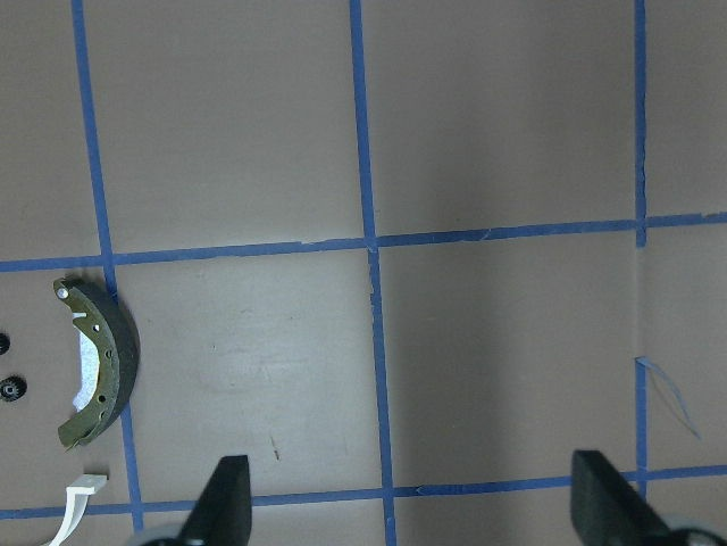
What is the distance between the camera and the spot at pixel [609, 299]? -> 0.480 m
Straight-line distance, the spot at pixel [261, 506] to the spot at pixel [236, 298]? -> 0.202 m
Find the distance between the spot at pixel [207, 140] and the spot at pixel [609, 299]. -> 0.388 m
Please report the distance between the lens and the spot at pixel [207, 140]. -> 0.464 m
